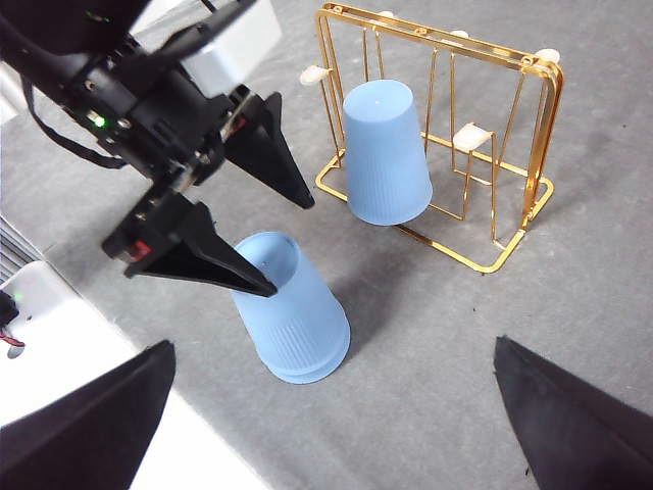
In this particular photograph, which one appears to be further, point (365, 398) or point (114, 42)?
point (365, 398)

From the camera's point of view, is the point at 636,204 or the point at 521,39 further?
the point at 521,39

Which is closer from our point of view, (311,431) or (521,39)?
(311,431)

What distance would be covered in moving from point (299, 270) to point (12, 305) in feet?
1.237

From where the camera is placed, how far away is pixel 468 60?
1.999 ft

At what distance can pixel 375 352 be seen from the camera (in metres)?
0.403

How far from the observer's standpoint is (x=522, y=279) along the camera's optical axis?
1.362 feet

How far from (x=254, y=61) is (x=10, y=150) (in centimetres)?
67.3

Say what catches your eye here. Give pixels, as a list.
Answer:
- gold cup holder [510, 153]

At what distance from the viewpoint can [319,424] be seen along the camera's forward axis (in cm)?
37.7

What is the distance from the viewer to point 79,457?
0.084 meters

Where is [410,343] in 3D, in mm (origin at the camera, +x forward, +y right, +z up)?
(401, 66, -87)

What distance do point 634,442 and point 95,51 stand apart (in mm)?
242

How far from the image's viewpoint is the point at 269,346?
360 mm

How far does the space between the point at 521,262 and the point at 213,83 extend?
32.6 cm

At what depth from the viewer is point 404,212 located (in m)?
0.417

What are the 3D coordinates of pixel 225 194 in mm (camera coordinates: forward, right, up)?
(557, -131, 59)

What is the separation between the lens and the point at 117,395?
0.095m
